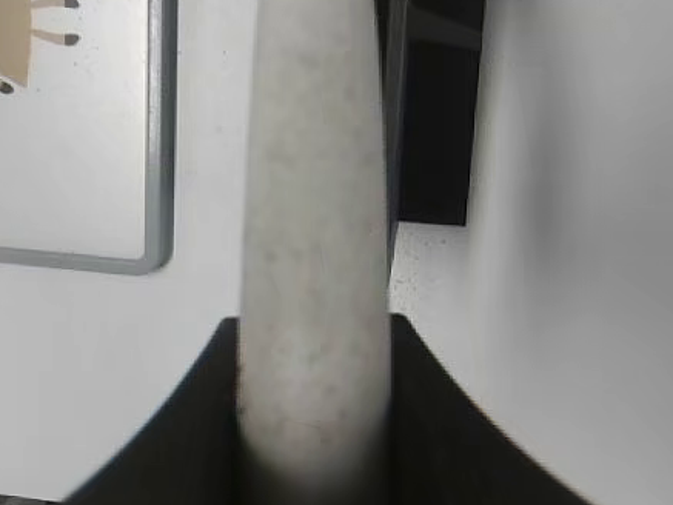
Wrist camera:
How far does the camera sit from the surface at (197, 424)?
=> 8.9 cm or so.
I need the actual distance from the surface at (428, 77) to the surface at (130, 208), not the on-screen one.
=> Approximately 14.6 cm.
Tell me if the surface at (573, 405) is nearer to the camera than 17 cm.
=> no
